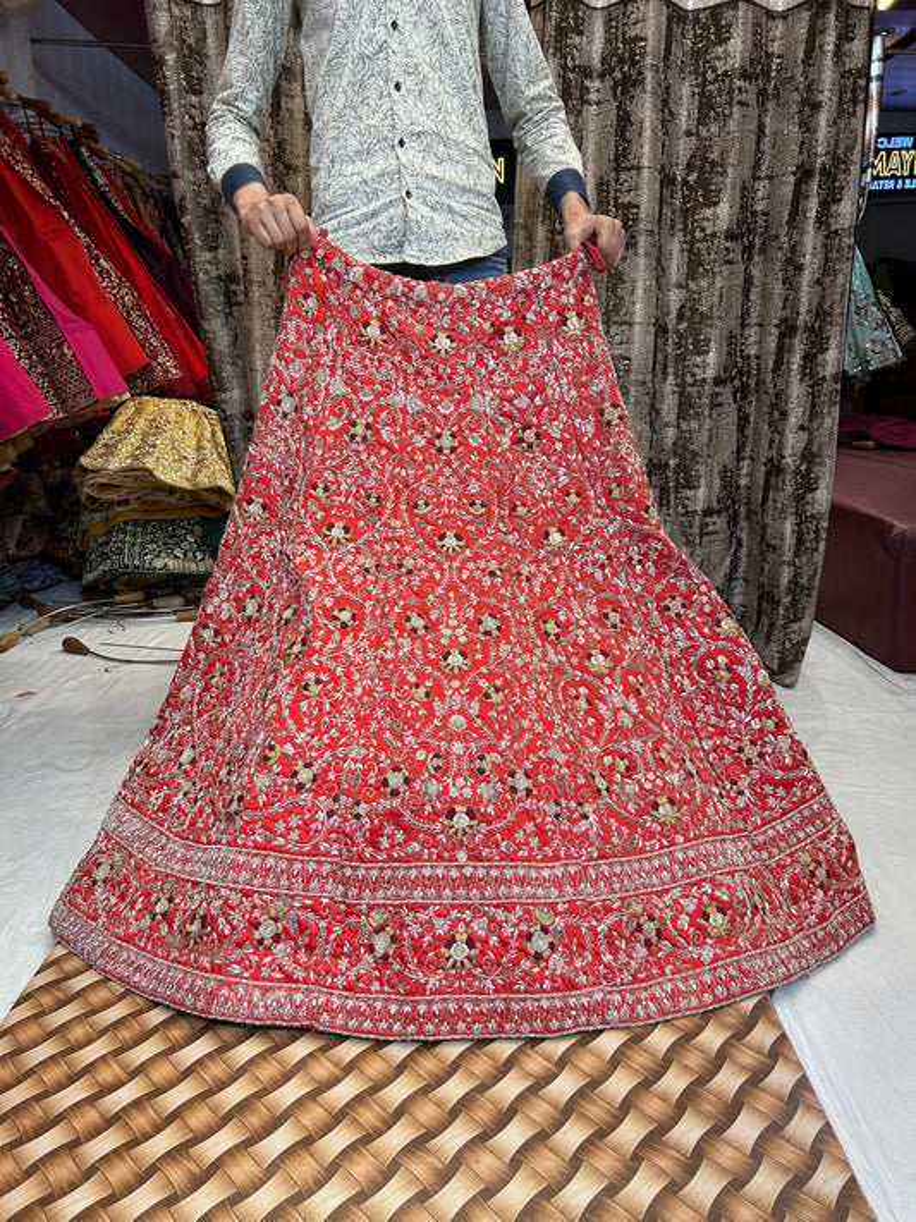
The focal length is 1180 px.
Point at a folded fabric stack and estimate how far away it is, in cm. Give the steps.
Location: (153, 495)
Endpoints: (128, 588), (181, 399)
Apparent size = sqrt((181 - 128)**2 + (588 - 399)**2) = 196 px
Actual size ~ 41.0 cm
Depth = focal length * actual size / apparent size = 1180 * 41.0 / 196 = 246.8 cm
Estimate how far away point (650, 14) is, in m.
1.677
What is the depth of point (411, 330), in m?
1.317
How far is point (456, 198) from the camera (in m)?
1.358
